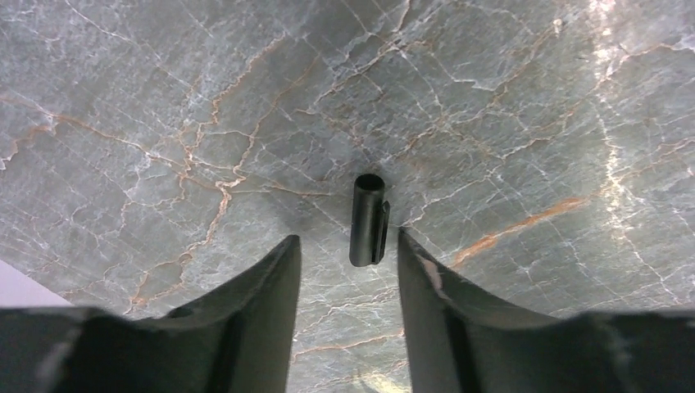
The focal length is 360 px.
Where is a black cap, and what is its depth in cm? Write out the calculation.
Position in the image: (368, 219)
Edges: (352, 219), (388, 221)
Size in pixels = sqrt((388 - 352)**2 + (221 - 219)**2) = 36 px
Physical size ~ 1.4 cm
Depth = focal length * physical size / size in pixels = 360 * 1.4 / 36 = 14.0 cm
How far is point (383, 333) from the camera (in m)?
0.202
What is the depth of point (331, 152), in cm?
12.5
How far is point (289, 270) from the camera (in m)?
0.122
